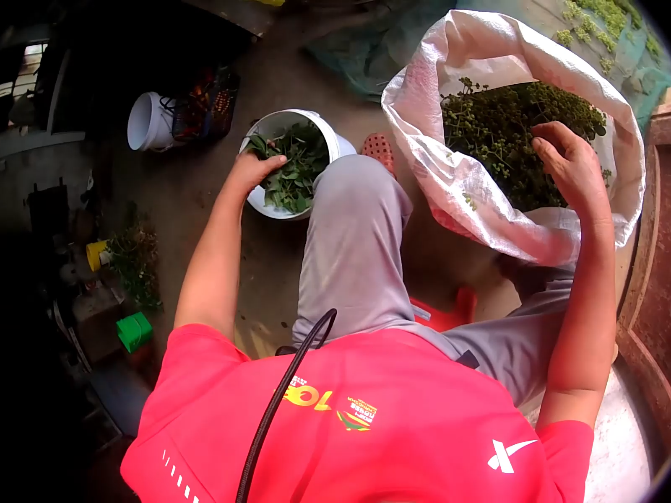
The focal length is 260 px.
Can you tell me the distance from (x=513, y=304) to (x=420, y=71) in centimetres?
59.0

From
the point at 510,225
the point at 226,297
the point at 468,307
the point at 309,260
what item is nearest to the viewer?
the point at 510,225

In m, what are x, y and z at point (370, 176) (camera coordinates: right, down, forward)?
(0.041, -0.089, 0.296)

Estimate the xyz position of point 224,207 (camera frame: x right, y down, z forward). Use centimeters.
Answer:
(-16.9, -6.7, 36.5)

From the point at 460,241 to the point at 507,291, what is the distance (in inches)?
7.74

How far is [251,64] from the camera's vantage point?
713 mm

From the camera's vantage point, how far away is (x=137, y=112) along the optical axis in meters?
0.669

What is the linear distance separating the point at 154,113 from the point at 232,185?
0.693 meters

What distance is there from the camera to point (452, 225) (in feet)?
1.241

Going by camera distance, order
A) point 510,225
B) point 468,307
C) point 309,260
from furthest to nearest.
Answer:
point 468,307, point 309,260, point 510,225

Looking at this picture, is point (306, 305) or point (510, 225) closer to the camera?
point (510, 225)

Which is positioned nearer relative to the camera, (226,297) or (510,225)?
(510,225)

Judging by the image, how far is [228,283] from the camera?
333 millimetres

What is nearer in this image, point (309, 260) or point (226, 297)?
point (226, 297)

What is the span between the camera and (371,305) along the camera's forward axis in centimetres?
36.1

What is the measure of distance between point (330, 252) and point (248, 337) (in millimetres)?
936

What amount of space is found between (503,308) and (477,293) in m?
0.109

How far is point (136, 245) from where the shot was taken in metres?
1.095

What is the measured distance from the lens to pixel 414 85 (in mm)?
257

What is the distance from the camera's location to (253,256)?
978 millimetres

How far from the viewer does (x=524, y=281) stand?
42.4 cm

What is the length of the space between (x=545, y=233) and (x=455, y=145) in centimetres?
22.7

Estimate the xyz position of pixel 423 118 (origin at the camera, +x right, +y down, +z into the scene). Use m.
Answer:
(0.115, -0.173, 0.288)
